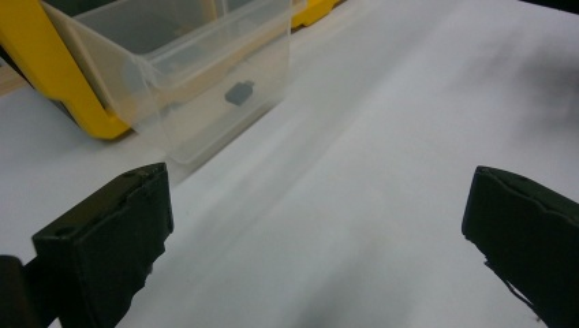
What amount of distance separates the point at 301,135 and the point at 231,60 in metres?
0.089

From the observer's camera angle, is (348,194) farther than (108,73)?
Yes

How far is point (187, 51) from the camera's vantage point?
0.140 metres

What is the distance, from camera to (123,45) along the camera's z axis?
205 millimetres

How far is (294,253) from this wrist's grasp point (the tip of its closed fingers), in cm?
8.2

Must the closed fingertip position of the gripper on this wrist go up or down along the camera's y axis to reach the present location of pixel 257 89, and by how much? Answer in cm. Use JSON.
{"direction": "up", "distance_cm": 6.3}

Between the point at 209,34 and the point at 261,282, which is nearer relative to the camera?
the point at 209,34

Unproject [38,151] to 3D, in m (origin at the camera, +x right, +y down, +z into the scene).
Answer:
(-0.194, -0.010, 0.228)

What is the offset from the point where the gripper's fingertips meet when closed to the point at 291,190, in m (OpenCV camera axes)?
(-0.008, 0.011, 0.096)

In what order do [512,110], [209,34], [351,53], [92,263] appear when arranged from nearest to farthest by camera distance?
[92,263], [209,34], [512,110], [351,53]

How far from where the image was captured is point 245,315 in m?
0.159

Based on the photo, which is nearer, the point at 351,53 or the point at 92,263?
the point at 92,263

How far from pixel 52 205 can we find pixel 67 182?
19 millimetres

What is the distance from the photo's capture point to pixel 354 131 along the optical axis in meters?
0.248

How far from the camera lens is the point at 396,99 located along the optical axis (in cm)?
27.6

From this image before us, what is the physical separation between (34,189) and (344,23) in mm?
352

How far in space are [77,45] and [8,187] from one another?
11.9 cm

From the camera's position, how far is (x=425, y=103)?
0.900 feet

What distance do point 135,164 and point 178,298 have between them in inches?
4.27

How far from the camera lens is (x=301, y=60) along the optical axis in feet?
1.028

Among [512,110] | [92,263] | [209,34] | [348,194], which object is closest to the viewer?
[92,263]

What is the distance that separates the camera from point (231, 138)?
0.240 m

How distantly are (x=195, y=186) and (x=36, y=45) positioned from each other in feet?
0.391

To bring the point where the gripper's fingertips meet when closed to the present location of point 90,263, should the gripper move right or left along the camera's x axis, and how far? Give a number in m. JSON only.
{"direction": "left", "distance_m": 0.048}

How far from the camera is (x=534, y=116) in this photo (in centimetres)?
26.6

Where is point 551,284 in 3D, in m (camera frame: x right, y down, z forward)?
(0.058, 0.027, 0.065)

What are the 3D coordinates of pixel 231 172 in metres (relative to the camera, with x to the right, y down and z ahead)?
(-0.043, 0.006, 0.218)
